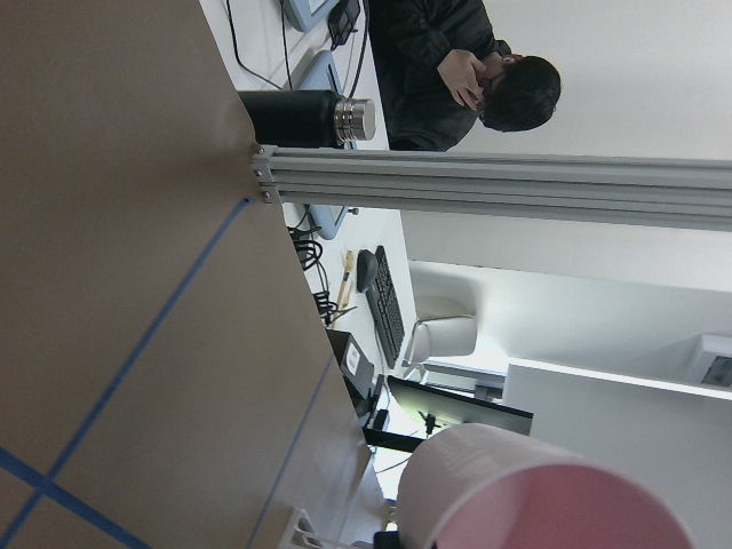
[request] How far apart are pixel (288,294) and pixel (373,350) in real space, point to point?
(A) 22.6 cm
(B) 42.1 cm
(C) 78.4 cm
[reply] C
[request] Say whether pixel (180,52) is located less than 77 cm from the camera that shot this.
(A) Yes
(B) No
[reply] A
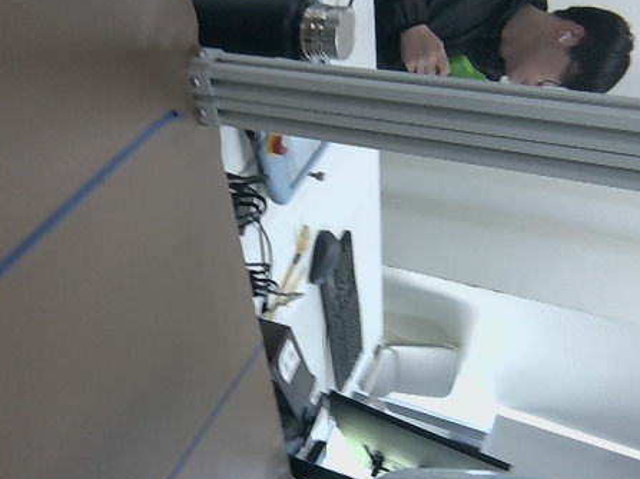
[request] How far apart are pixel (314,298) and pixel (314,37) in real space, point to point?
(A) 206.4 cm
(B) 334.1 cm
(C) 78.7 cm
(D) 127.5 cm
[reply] C
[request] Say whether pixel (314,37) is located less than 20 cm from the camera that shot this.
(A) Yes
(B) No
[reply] B
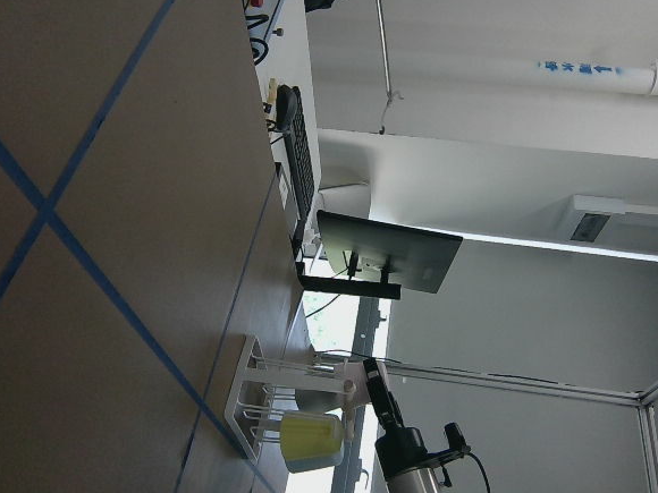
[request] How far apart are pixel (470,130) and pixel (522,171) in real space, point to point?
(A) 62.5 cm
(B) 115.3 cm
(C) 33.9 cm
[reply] C
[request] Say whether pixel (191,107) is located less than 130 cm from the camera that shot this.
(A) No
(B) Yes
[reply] B
